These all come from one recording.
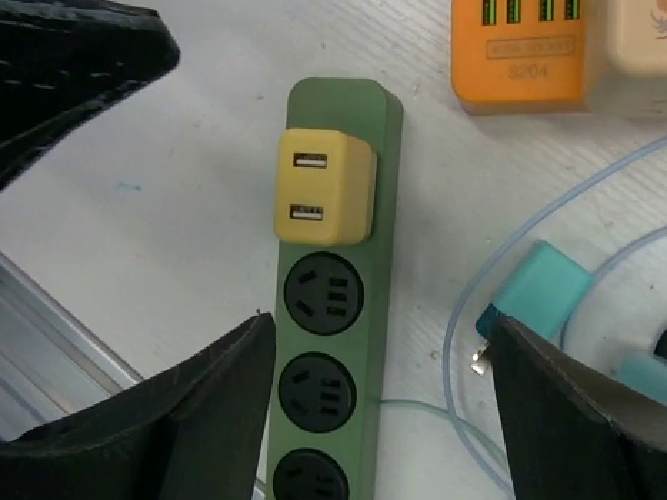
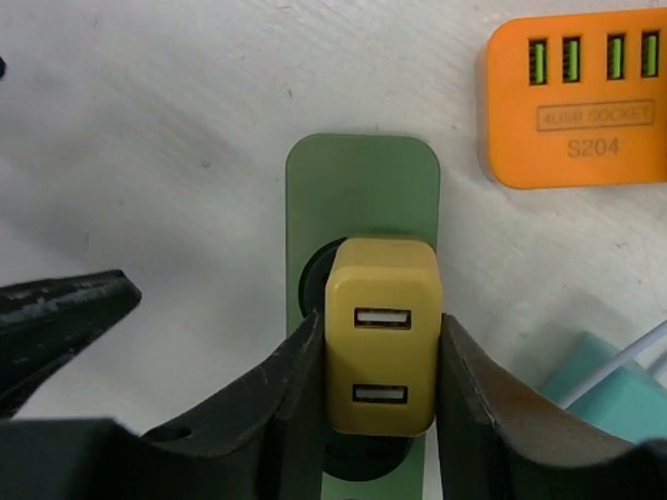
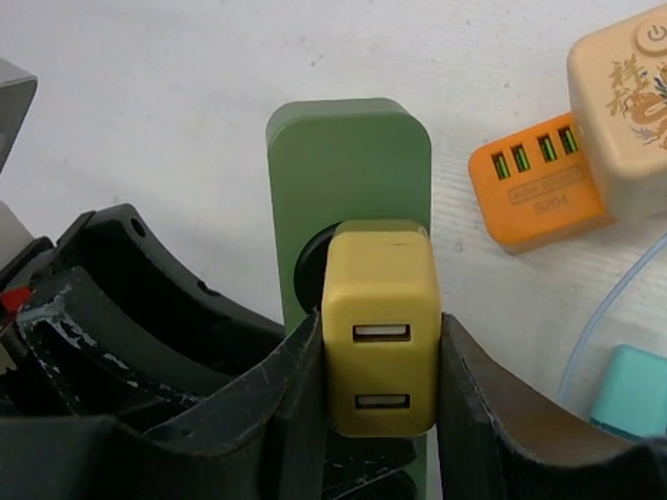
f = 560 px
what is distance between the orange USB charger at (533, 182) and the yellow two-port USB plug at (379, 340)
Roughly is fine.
The straight-line distance between the orange USB charger at (533, 182) and the yellow two-port USB plug at (379, 340) is 151 millimetres.
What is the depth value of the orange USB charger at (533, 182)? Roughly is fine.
In camera coordinates, the orange USB charger at (533, 182) has a depth of 244 millimetres.
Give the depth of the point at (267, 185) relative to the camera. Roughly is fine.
Seen from the camera, the point at (267, 185) lies at a depth of 344 millimetres.
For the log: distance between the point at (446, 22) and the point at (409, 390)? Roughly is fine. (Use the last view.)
The estimated distance from the point at (409, 390) to the point at (446, 22) is 243 millimetres.
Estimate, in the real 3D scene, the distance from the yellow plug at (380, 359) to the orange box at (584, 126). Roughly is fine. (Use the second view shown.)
The yellow plug at (380, 359) and the orange box at (584, 126) sit about 92 millimetres from each other.
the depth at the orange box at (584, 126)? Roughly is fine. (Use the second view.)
The distance from the camera to the orange box at (584, 126) is 156 millimetres.
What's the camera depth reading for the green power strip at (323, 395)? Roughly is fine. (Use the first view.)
From where the picture was taken, the green power strip at (323, 395) is about 248 millimetres away.
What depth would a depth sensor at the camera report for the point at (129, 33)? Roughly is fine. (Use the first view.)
The range from the camera to the point at (129, 33) is 115 millimetres.
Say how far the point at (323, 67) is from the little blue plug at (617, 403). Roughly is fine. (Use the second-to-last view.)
Going straight from the point at (323, 67) to the little blue plug at (617, 403) covers 145 millimetres.
